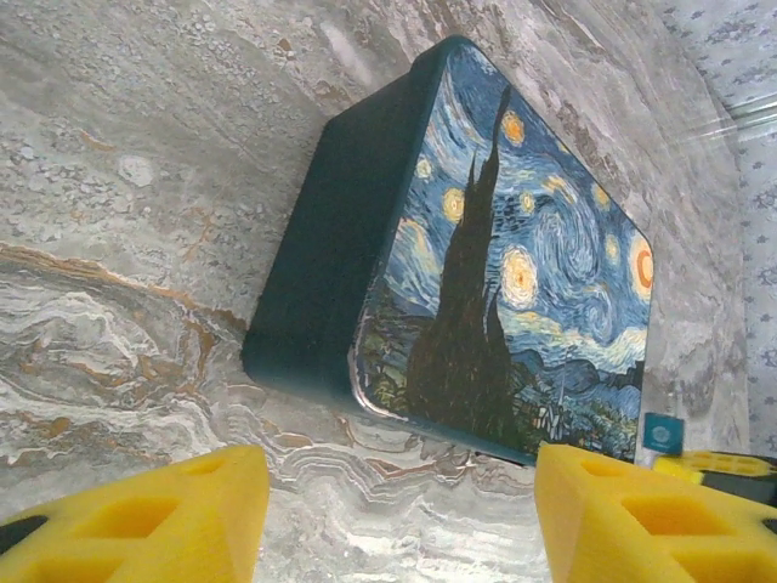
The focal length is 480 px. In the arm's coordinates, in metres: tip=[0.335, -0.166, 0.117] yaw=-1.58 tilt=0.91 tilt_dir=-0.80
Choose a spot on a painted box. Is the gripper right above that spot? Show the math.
Painted box: at (457, 292)
Where the gripper would land: (208, 422)
Offset right in the picture ~ 0.047 m
Offset up in the picture ~ 0.042 m
Picture right, in the arm's axes = (cos(yaw), sin(yaw)) = (cos(-1.58), sin(-1.58)) = (-0.009, -1.000)
Picture up, in the arm's axes = (-sin(yaw), cos(yaw)) = (1.000, -0.009)
Move = offset right * picture right + offset up * picture up = 0.047 * (-0.009, -1.000) + 0.042 * (1.000, -0.009) = (0.042, -0.047) m
Target = tip + move = (0.335, -0.166) + (0.042, -0.047) = (0.377, -0.213) m
Length of the move = sqrt(0.042**2 + (-0.047)**2) = 0.063 m
Lined up (within 0.02 m)? 0.063 >= 0.02, so no
